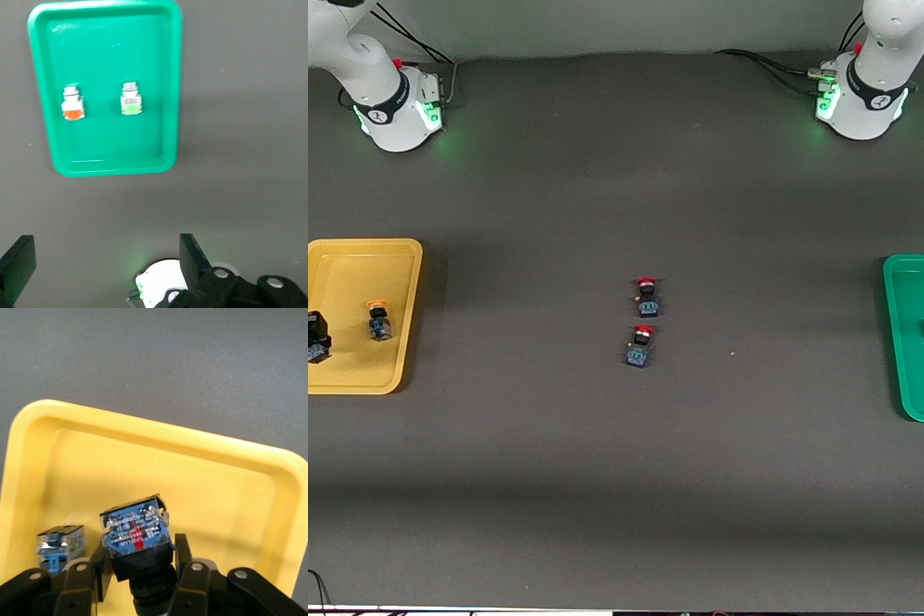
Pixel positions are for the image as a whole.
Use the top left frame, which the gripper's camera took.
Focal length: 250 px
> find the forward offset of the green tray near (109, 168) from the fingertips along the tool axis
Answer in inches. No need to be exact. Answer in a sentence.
Depth-wise, along the approach, the green tray near (109, 168) lies in front of the fingers by 15 inches.
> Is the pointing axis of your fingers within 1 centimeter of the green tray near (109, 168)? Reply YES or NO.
NO
